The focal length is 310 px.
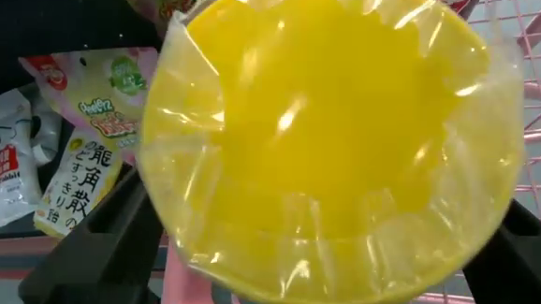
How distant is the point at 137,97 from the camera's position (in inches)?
10.60

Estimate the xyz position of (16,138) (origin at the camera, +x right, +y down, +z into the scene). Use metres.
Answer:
(-0.406, -0.021, 0.499)

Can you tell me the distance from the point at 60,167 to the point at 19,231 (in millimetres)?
127

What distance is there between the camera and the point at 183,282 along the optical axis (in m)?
0.147

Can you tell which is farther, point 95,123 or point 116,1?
point 116,1

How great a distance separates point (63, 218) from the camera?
0.442m

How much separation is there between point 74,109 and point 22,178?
10.56 inches

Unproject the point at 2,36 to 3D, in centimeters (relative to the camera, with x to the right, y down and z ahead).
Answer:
(-41.8, -18.0, 49.0)

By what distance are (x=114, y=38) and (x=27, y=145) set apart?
22.3cm

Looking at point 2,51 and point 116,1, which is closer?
point 116,1

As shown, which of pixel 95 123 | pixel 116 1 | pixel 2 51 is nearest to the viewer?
pixel 95 123

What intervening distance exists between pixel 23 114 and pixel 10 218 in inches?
6.69

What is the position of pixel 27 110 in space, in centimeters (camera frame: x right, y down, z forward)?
(-40.4, -6.9, 52.0)

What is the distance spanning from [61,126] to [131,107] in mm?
371

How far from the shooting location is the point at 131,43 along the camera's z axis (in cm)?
49.1

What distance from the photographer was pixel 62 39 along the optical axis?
49.1 cm

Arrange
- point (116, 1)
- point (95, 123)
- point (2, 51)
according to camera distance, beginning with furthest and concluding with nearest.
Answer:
point (2, 51) > point (116, 1) > point (95, 123)

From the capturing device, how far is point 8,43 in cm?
50.3

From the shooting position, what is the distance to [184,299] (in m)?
0.143

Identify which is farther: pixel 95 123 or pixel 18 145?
pixel 18 145

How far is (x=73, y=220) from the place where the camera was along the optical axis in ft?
1.424

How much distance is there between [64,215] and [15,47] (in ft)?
0.971

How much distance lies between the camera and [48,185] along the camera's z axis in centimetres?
47.6
